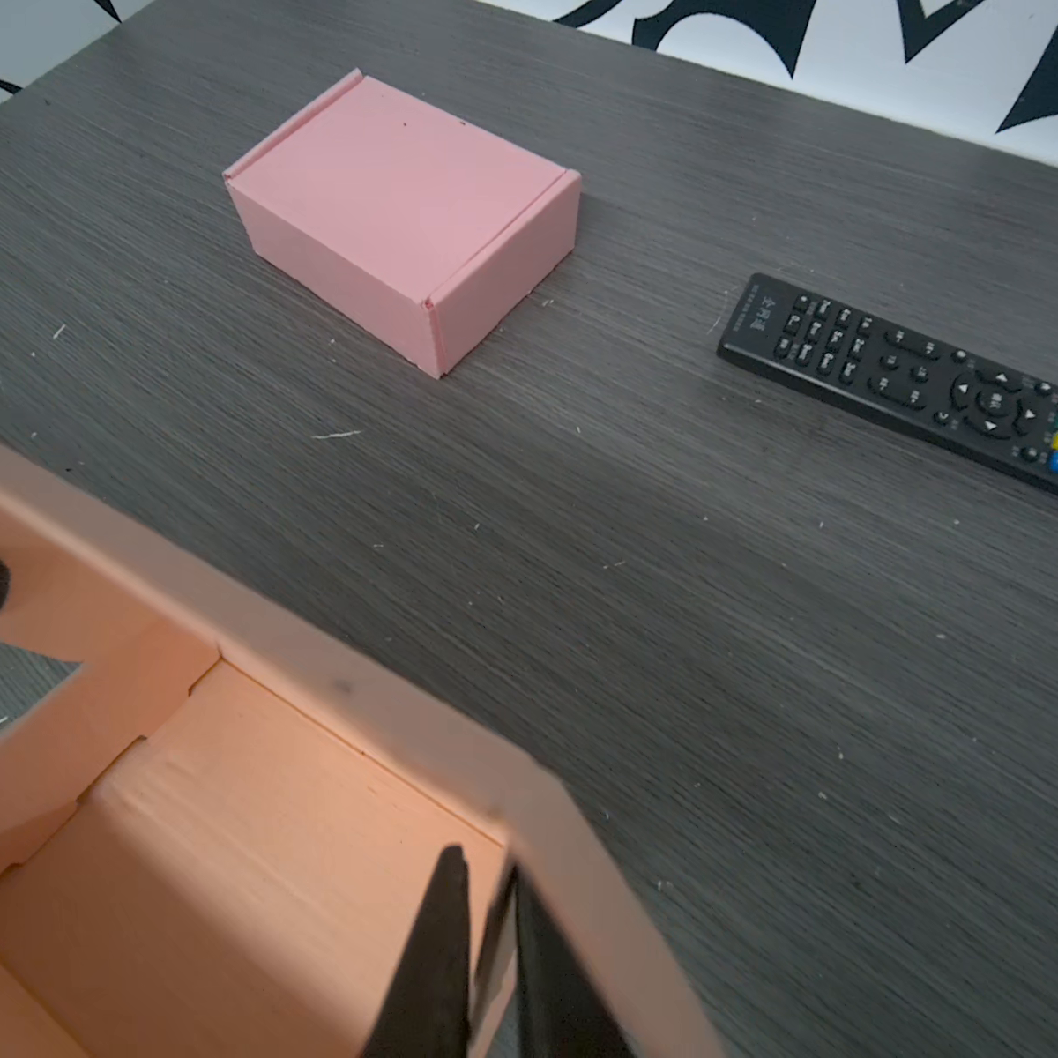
Suppose the half-formed peach corrugated-cardboard box @ (153, 883) gets bumped rightward in the photo. Does that move it toward the centre?

yes

Does the half-formed peach corrugated-cardboard box @ (153, 883) come before or after the image centre in a right-to-left scan?

after

